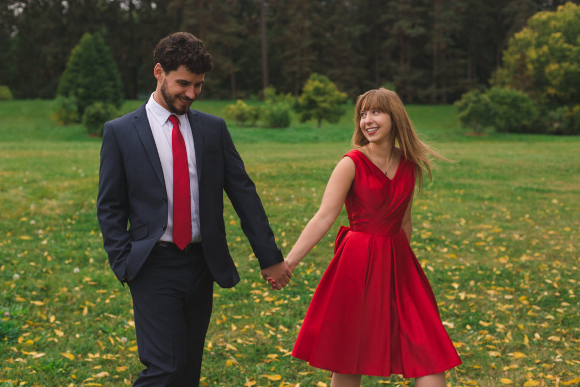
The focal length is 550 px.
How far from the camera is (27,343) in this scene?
5.42m

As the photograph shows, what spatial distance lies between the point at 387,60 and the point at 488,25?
12.7m

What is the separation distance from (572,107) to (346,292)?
44304mm

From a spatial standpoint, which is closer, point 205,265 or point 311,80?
point 205,265

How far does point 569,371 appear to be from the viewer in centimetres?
511

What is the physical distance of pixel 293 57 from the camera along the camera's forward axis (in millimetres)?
60438

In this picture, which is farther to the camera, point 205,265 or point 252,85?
point 252,85

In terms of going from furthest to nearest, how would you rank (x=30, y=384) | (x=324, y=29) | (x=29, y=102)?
(x=324, y=29) → (x=29, y=102) → (x=30, y=384)

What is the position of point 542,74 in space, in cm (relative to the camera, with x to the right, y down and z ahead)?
(2005, -943, 4369)

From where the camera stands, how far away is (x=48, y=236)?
9.36 meters

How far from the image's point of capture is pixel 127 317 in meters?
6.36

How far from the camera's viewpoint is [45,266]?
7902 mm

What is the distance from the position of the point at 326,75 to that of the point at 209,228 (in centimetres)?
5908

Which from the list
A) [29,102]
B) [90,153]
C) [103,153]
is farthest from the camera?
[29,102]

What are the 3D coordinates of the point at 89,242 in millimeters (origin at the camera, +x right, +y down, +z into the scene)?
(-3316, 816, 9125)

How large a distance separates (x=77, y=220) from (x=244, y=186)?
7788 millimetres

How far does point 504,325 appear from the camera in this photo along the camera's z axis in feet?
20.8

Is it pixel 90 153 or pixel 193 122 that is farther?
pixel 90 153

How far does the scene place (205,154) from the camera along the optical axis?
11.2 ft

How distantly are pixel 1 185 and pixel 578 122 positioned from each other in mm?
38986

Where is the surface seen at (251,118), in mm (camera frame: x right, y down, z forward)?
(-2642, -5131, 37531)

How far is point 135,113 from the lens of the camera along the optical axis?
3.39 meters

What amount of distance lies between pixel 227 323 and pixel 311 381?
164 centimetres
